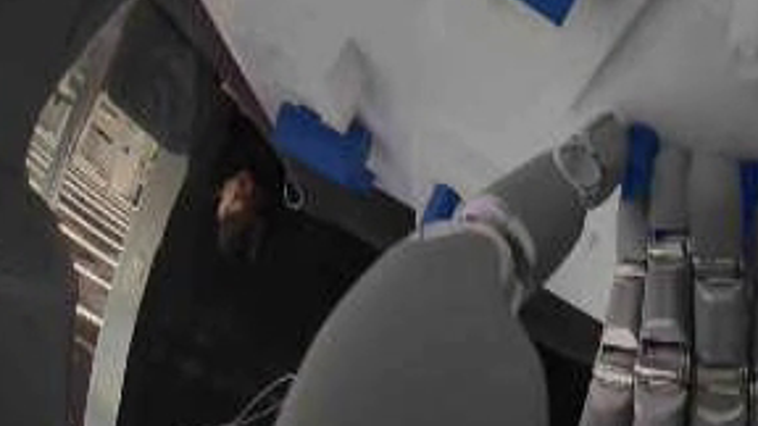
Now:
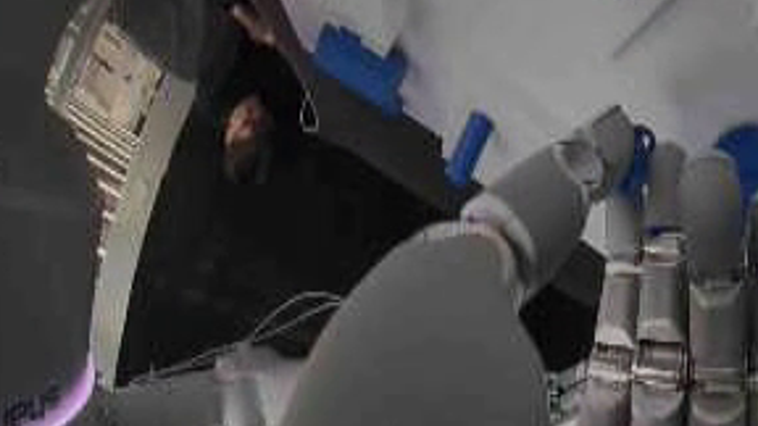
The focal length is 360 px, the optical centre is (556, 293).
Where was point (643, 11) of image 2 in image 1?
[598, 52]
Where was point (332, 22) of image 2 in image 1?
[291, 101]
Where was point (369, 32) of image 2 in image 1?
[327, 109]
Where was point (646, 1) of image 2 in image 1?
[598, 38]
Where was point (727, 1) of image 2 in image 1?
[696, 22]
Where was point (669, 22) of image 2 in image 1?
[631, 59]
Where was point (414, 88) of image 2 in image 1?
[381, 161]
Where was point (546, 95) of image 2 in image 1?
[509, 160]
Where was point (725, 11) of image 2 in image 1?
[694, 36]
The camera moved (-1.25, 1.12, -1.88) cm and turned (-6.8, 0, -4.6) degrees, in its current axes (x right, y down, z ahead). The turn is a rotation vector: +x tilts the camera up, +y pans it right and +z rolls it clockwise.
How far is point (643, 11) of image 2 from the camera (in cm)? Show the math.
In image 1: (598, 52)
Lens distortion: too large to triangulate
Depth ≈ 10.2 cm
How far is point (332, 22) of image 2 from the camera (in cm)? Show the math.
In image 1: (291, 101)
Lens distortion: too large to triangulate
Depth ≈ 18.2 cm
